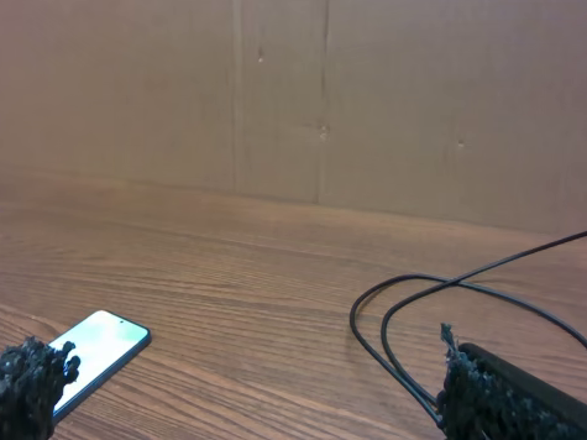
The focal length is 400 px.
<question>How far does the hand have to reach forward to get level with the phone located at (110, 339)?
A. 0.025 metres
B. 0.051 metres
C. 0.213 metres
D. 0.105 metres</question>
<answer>C.</answer>
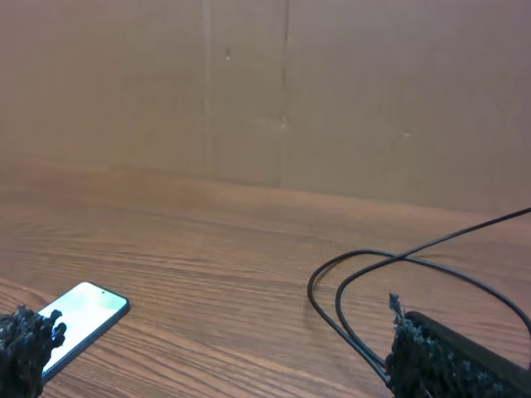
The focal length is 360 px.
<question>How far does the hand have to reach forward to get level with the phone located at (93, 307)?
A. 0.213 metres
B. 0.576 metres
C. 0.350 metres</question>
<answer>A.</answer>
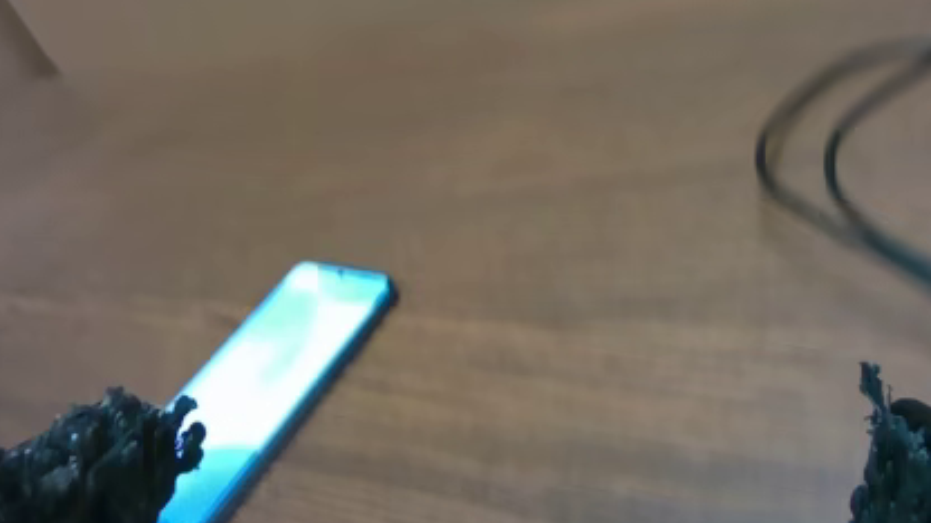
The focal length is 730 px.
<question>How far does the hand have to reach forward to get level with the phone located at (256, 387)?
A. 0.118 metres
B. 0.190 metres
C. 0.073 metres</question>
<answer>B.</answer>
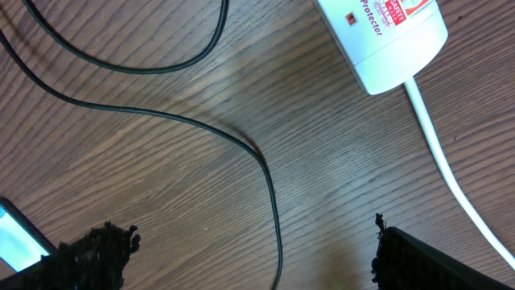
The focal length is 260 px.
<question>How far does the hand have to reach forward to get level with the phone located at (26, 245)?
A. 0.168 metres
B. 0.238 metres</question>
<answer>A.</answer>
